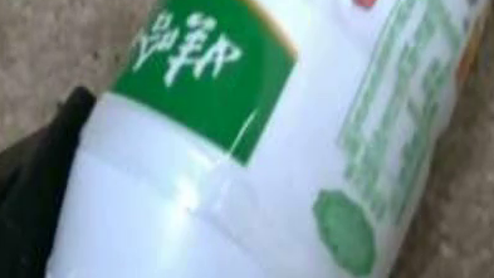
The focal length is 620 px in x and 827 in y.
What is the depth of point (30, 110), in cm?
14.8
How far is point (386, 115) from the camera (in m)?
0.103
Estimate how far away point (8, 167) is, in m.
0.094
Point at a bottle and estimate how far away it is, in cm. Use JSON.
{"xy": [247, 179], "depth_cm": 9.2}
